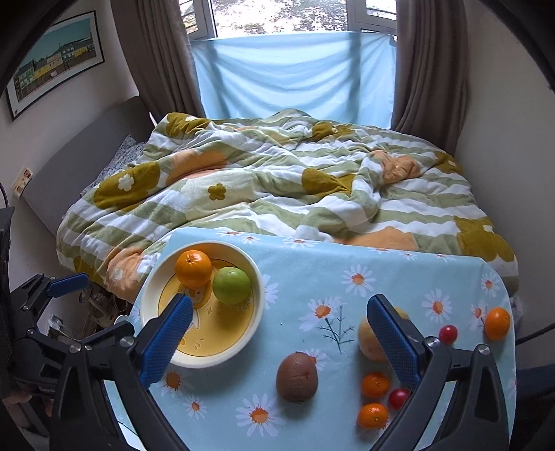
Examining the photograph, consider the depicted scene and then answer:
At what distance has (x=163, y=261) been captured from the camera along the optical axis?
1.035ft

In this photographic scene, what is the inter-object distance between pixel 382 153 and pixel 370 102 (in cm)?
66.2

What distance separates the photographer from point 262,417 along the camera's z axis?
0.637 ft

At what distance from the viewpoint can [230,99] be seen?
1245 mm

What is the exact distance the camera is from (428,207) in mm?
615

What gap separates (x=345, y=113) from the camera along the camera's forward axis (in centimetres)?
119.1

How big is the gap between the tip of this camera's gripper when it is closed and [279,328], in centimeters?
16.7

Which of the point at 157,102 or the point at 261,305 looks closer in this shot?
the point at 261,305

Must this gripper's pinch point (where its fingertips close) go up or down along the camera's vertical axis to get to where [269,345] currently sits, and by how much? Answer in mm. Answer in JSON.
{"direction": "down", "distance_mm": 107}

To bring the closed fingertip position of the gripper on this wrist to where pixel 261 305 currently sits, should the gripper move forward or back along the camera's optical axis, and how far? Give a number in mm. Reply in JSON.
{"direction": "forward", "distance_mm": 129}

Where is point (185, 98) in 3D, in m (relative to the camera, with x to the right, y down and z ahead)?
(-0.613, -0.921, 1.096)

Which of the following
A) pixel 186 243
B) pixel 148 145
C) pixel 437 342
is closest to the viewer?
pixel 437 342

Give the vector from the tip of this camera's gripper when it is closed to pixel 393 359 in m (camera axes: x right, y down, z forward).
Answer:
(0.052, 0.020, -0.053)

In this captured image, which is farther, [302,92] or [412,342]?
[302,92]

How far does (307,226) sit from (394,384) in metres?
0.396

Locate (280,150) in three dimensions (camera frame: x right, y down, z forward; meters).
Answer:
(0.011, -0.356, 0.821)

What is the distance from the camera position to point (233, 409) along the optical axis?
0.203 m

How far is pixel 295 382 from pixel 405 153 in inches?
39.85

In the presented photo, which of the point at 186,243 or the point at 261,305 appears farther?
the point at 186,243

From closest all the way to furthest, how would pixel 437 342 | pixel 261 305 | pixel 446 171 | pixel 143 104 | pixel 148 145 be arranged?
pixel 437 342 → pixel 261 305 → pixel 446 171 → pixel 148 145 → pixel 143 104

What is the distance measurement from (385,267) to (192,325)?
1.019 ft

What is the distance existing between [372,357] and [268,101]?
1.481 meters

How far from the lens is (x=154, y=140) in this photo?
859 millimetres

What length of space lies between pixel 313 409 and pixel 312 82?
1492 mm

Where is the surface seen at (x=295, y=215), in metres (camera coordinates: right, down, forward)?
(0.052, -0.063, 0.629)

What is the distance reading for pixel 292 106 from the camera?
1226 mm

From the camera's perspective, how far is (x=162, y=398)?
205 millimetres
